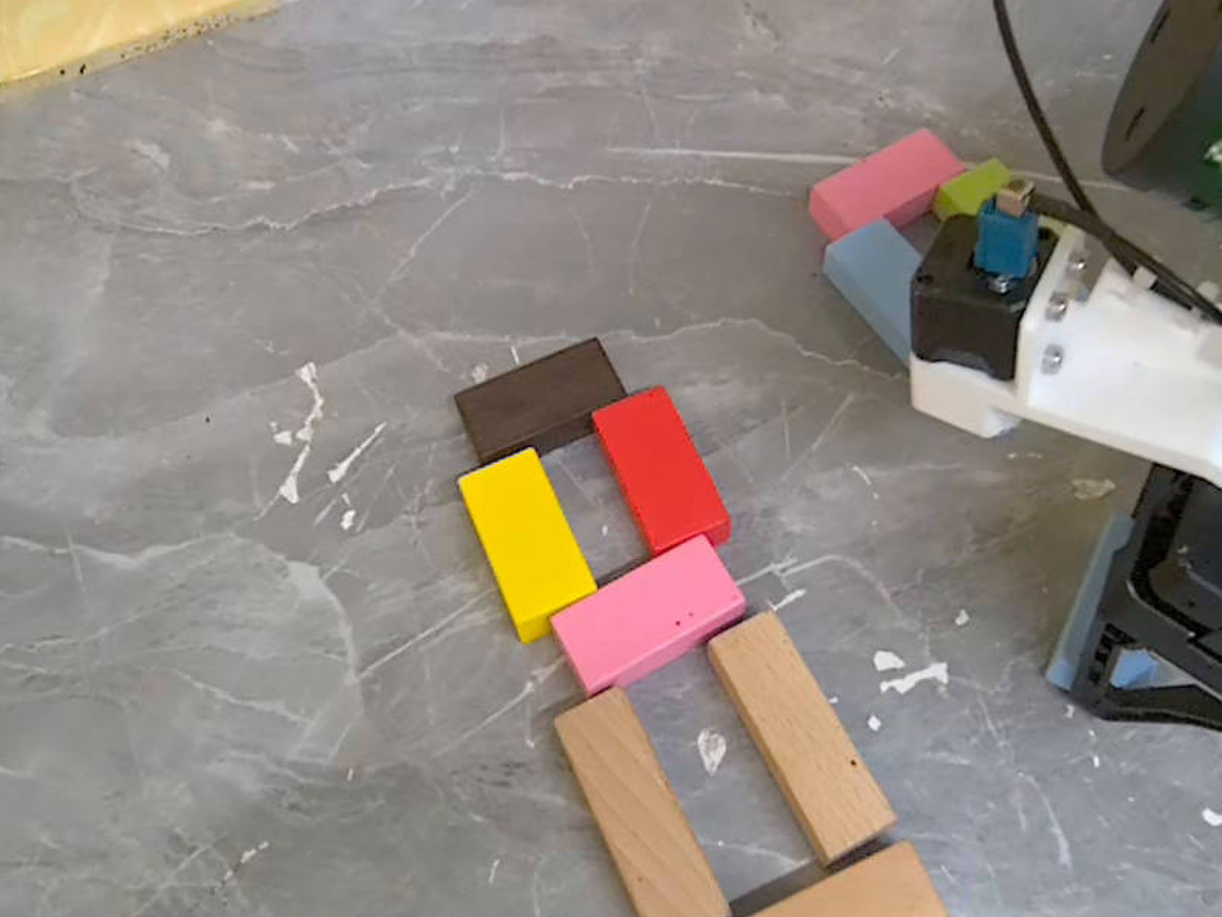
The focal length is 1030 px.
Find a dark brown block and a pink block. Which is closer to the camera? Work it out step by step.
Dark brown block: at (535, 404), depth ≈ 38.3 cm
Pink block: at (679, 596), depth ≈ 34.2 cm
Comparison: 34.2 < 38.3
Closer: pink block
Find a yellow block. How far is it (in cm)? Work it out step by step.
Pixel: (515, 507)
Edge pixels: (493, 464), (557, 610)
Span in pixels = √((557 − 493)² + (610 − 464)²) = 159 px
Physical span ≈ 5.7 cm
Depth = focal length × physical span ÷ span in pixels = 1030 × 5.7 ÷ 159 = 36.9 cm
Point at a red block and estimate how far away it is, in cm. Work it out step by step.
Pixel: (648, 443)
Edge pixels: (626, 399), (691, 536)
Span in pixels = √((691 − 626)² + (536 − 399)²) = 152 px
Physical span ≈ 5.6 cm
Depth = focal length × physical span ÷ span in pixels = 1030 × 5.6 ÷ 152 = 37.9 cm
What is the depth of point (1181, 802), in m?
0.319
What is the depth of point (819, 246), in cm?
43.0
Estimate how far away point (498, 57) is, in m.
0.494
